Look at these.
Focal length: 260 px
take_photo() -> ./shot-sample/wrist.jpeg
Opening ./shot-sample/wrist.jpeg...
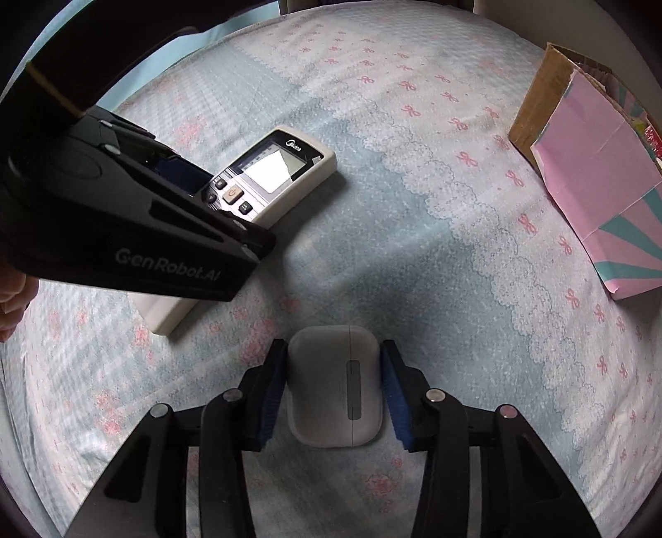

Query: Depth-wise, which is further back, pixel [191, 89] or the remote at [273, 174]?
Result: pixel [191, 89]
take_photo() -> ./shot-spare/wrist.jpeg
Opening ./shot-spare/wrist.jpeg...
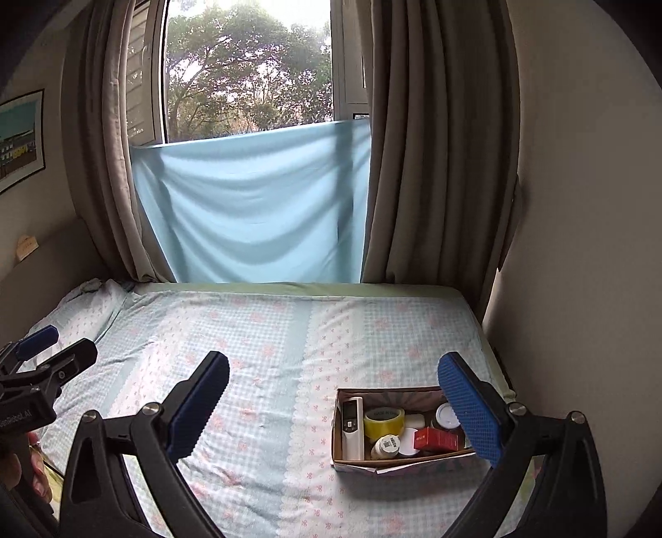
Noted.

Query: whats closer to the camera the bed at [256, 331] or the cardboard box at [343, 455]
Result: cardboard box
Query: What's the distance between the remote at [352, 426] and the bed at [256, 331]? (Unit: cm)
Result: 46.4
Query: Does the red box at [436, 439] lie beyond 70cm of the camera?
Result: No.
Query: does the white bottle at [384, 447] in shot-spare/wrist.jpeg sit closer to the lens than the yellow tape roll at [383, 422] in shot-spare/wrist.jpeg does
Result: Yes.
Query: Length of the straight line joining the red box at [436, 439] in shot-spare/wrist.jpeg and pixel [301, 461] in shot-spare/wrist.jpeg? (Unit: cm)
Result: 29.8
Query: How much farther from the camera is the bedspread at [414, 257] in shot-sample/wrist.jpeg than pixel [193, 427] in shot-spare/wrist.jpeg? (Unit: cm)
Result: 5.6
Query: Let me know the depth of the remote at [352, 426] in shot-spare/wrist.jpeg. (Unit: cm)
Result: 48.0
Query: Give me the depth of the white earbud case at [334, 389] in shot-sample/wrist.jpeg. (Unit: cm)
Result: 10.1
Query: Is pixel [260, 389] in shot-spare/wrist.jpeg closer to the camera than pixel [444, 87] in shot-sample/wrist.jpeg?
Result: No.
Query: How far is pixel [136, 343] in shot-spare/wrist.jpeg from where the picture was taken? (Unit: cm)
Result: 73.9
